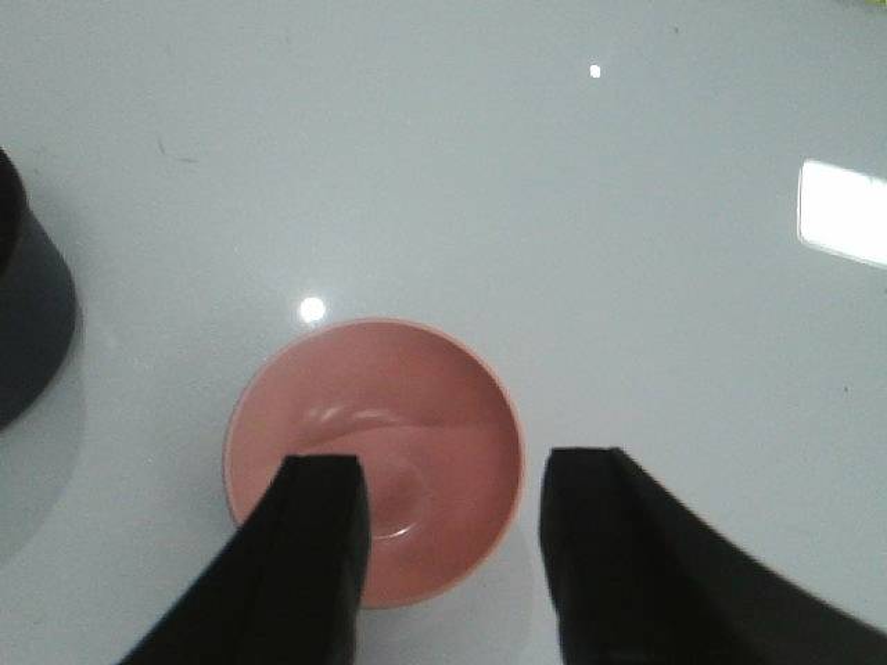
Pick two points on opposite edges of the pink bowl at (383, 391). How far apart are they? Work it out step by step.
Real size: about 13.8 cm
Edges: (258, 373), (502, 534)
Size in pixels = sqrt((502 - 258)^2 + (534 - 373)^2) = 292 px
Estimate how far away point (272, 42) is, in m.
0.551
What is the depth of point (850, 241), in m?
0.494
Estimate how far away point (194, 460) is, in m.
0.364
